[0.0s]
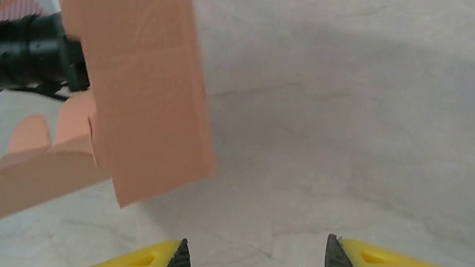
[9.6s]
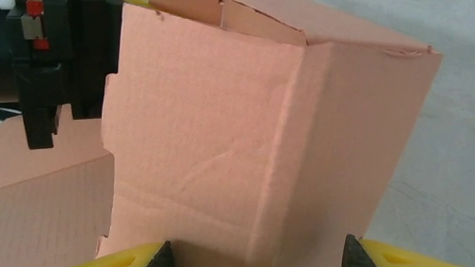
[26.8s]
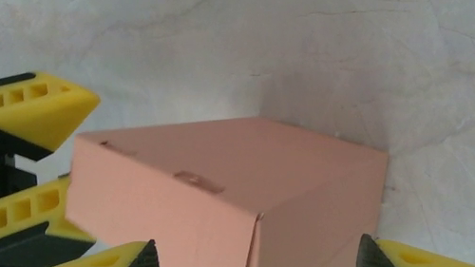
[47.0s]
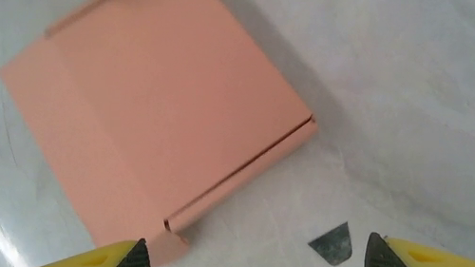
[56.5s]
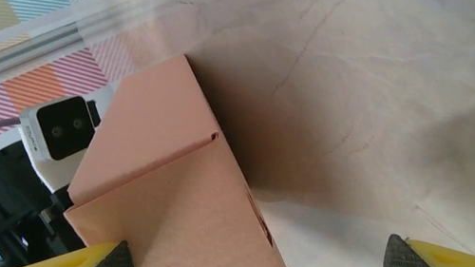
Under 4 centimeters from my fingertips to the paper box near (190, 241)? Yes.
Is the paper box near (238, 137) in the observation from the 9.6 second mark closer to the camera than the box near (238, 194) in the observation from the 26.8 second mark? Yes.
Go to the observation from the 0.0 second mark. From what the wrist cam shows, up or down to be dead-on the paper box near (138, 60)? up
